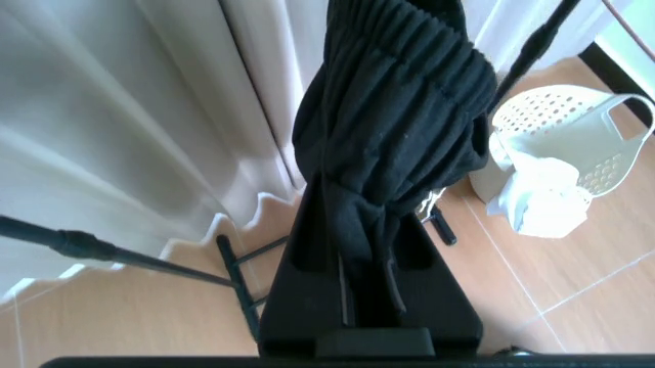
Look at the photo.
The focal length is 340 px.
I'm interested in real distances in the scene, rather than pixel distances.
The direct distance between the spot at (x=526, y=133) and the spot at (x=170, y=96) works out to 1271 mm.
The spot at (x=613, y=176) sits 991 mm from the camera.
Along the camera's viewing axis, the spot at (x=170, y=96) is 642 mm out.
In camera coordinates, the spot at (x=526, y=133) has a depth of 1304 mm.
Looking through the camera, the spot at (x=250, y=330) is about 1151 mm away.
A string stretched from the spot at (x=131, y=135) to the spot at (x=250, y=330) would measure 779 mm.
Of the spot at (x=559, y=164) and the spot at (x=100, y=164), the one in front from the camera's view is the spot at (x=100, y=164).
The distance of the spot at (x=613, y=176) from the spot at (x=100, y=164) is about 1371 mm.
